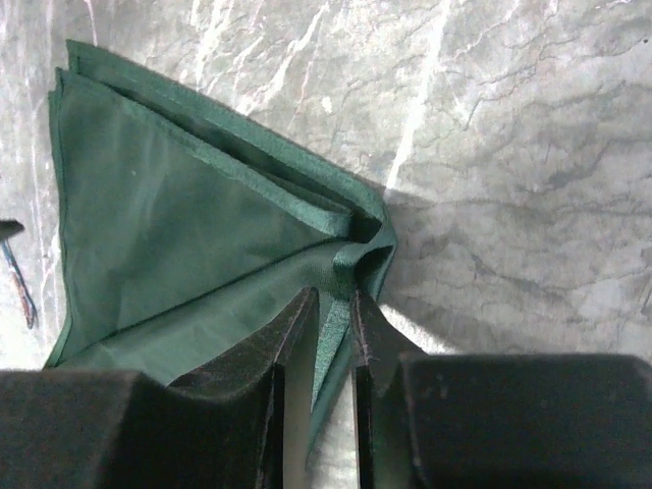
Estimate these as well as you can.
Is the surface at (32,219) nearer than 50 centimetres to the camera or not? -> Yes.
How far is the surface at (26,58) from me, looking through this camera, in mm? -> ~307 millimetres.
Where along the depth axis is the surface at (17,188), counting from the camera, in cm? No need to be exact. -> ~37 centimetres.
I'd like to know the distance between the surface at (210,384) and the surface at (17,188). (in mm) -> ~387 millimetres.
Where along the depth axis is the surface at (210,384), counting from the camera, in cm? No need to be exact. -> ~7 centimetres.
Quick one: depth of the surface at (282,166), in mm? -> ~171 millimetres.
